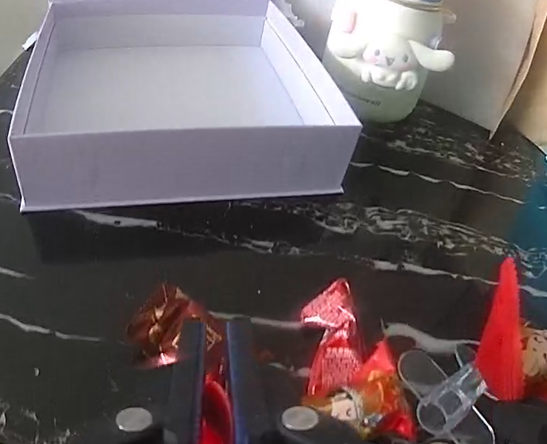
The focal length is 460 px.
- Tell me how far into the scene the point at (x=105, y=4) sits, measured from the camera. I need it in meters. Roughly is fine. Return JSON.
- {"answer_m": 0.38}
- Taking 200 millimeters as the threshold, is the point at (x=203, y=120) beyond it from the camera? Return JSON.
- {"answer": true}
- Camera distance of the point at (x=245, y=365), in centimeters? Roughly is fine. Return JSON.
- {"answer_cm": 10}
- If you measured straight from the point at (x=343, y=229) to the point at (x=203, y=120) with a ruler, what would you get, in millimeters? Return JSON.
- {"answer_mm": 143}
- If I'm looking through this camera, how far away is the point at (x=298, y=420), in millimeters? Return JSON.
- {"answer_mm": 80}
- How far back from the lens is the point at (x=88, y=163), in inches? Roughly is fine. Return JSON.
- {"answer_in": 10}
